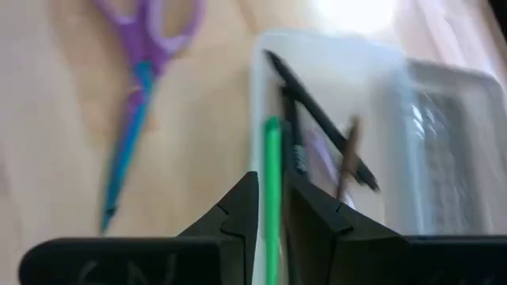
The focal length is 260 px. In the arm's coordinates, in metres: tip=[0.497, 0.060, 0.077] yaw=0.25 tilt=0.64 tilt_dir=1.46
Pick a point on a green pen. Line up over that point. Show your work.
Green pen: at (273, 190)
Where the gripper would land: (237, 192)
Error right in the image ≈ 0.023 m
Error up in the image ≈ 0.001 m
Image right, in the arm's axes = (cos(yaw), sin(yaw)) = (cos(0.25), sin(0.25)) = (0.969, 0.247)
Image up, in the arm's axes = (-sin(yaw), cos(yaw)) = (-0.247, 0.969)
Move = error right × image right + error up × image up = 0.023 × (0.969, 0.247) + 0.001 × (-0.247, 0.969) = (0.022, 0.007) m
New position = tip + move = (0.497, 0.060) + (0.022, 0.007) = (0.519, 0.067) m
Distance to move = √(0.022² + 0.007²) = 0.023 m
Lined up to begin with (within 0.02 m)? 0.023 ≥ 0.02, so no
